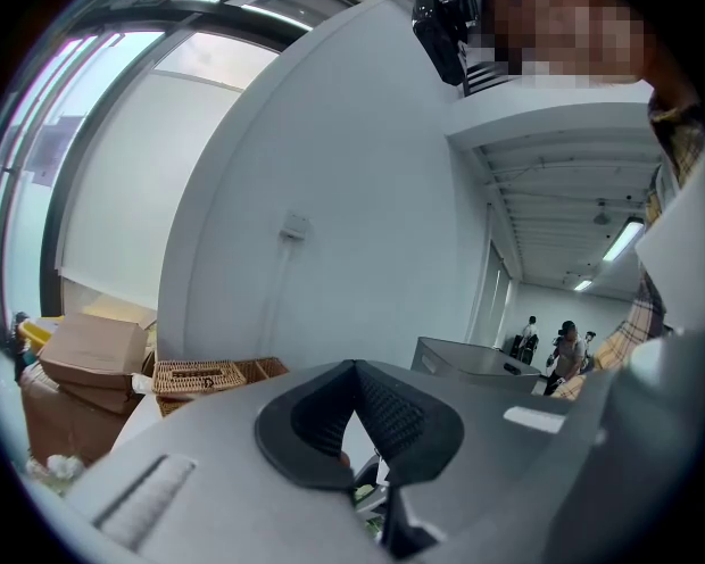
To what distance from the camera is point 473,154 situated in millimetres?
1066

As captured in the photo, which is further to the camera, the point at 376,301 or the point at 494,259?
the point at 494,259

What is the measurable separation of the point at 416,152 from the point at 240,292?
113.8 cm

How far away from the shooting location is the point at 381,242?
0.77 metres

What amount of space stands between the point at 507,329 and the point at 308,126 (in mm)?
5866

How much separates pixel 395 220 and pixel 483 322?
2946 mm

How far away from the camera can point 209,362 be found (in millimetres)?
299

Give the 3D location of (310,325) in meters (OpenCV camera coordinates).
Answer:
(-0.159, 0.168, 0.636)

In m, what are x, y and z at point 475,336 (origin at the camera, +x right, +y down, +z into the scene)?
(2.032, 0.895, 2.409)

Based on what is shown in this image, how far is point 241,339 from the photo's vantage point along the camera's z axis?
498 mm

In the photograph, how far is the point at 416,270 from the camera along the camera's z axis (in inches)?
37.20

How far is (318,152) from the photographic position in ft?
1.80

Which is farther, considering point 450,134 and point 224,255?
point 450,134

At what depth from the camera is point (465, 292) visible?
1425 millimetres

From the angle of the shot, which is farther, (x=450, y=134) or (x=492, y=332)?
(x=492, y=332)

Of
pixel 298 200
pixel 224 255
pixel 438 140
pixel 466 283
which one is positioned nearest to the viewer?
pixel 224 255

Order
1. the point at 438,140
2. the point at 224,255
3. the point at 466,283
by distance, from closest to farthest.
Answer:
the point at 224,255, the point at 438,140, the point at 466,283

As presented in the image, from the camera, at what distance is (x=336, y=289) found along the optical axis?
0.68 m

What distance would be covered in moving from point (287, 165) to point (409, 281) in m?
0.80

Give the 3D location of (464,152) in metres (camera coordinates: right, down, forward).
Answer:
(0.960, -1.105, 1.102)

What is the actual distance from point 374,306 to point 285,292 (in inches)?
16.33

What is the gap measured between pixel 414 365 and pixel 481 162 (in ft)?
5.90

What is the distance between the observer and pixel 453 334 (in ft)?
4.60
